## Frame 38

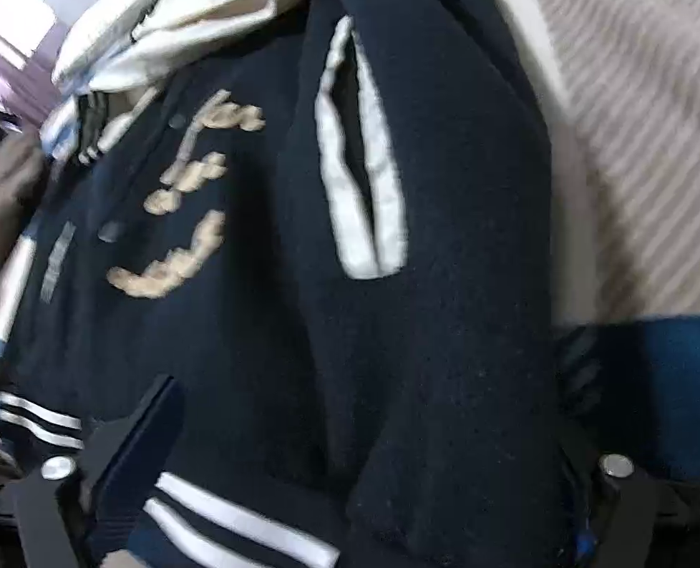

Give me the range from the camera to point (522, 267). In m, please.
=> 0.094 m
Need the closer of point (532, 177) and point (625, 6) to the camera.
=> point (532, 177)
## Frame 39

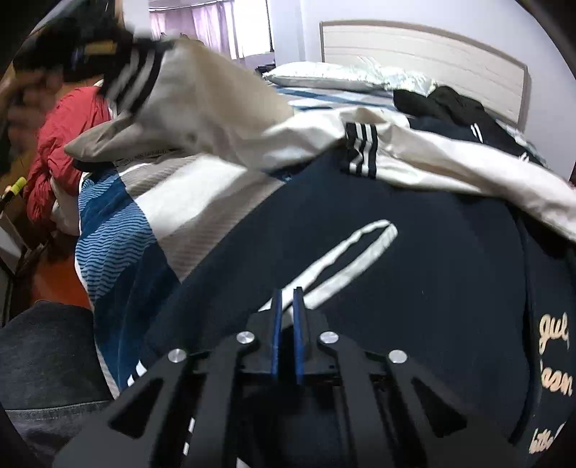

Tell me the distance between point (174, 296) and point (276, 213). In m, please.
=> 0.109 m
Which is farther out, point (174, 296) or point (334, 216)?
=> point (334, 216)
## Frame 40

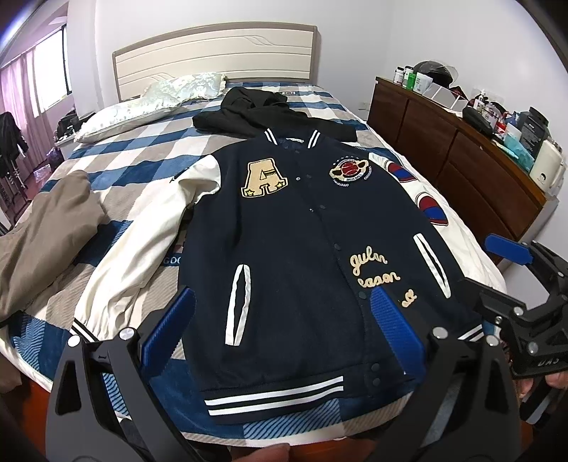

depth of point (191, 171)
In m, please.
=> 0.469 m
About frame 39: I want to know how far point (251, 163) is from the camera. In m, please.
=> 0.268 m
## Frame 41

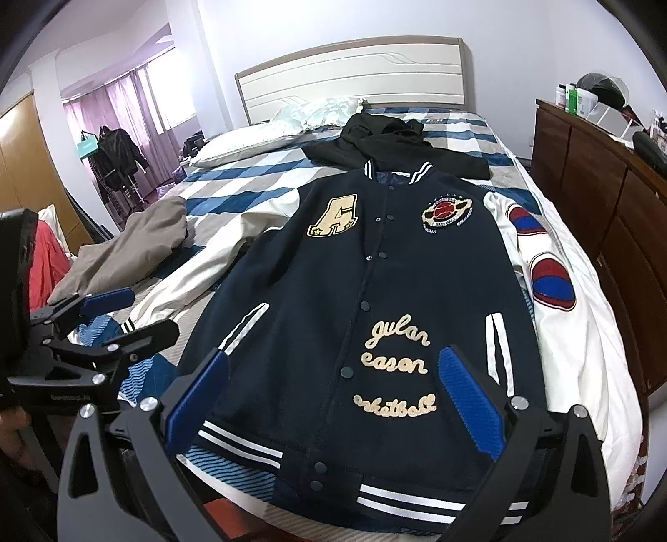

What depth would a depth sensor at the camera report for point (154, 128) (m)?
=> 2.959 m
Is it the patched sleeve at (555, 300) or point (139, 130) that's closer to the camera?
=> the patched sleeve at (555, 300)
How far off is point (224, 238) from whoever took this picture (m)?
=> 0.504 m
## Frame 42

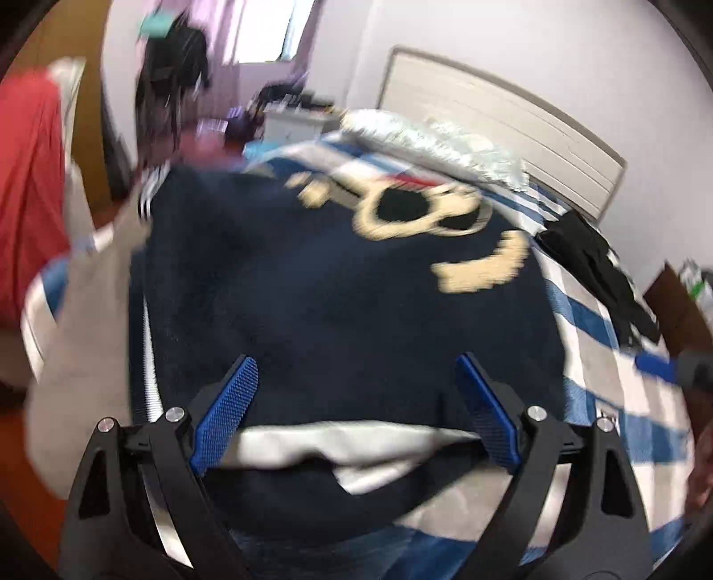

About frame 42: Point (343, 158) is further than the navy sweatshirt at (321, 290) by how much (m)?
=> 0.653 m
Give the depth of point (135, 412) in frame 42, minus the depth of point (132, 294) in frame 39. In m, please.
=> -0.054 m
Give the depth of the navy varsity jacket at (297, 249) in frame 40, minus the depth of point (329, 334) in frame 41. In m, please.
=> 0.054 m
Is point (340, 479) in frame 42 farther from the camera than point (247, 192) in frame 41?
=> no
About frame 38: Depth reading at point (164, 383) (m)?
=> 0.101 m
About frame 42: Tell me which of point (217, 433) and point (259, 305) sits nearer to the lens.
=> point (217, 433)
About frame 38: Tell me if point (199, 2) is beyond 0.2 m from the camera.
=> yes
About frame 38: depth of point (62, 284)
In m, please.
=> 0.284 m
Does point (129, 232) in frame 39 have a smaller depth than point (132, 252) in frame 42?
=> no
